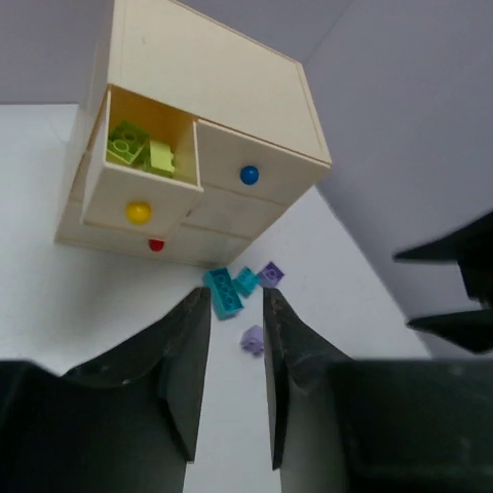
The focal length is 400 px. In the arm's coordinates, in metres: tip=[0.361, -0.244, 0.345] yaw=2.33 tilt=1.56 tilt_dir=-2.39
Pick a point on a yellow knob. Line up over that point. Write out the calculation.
Yellow knob: pixel (138, 211)
Where the gripper would land: (65, 458)
Gap right in the image ≈ -0.022 m, after correcting for the viewing angle (in raw pixels, the point is right of the landing spot)
Gap up in the image ≈ 0.134 m
Image right, in the arm's axes = (cos(yaw), sin(yaw)) = (cos(2.33), sin(2.33)) = (-0.688, 0.725)
Image up, in the arm's axes = (-sin(yaw), cos(yaw)) = (-0.725, -0.688)
Move = gap right × image right + gap up × image up = -0.022 × (-0.688, 0.725) + 0.134 × (-0.725, -0.688) = (-0.082, -0.108) m
Goal = tip + move = (0.361, -0.244) + (-0.082, -0.108) = (0.279, -0.352) m
Distance to move = √((-0.082)² + (-0.108)²) = 0.136 m
Lined up before the move (within 0.02 m)? 0.136 ≥ 0.02, so no
